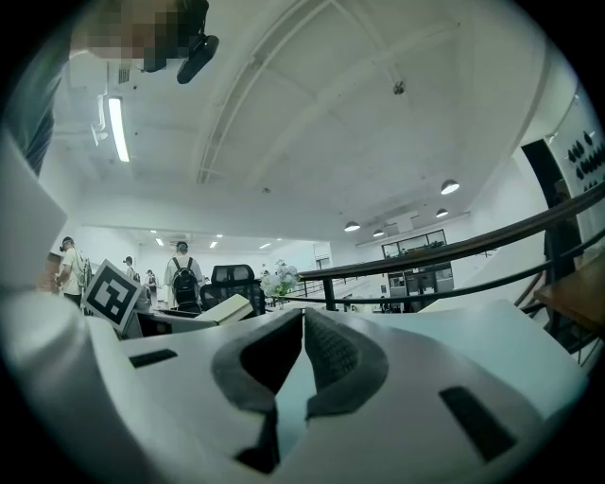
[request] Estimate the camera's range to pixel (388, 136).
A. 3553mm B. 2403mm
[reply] B.
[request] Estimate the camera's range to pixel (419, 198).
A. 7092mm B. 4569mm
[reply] B.
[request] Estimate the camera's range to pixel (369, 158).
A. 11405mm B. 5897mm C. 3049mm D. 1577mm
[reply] C.
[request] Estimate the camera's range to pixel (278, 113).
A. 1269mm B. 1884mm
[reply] B.
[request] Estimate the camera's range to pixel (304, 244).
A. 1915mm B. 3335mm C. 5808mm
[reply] C.
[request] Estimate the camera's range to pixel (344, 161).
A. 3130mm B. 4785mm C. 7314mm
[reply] A.
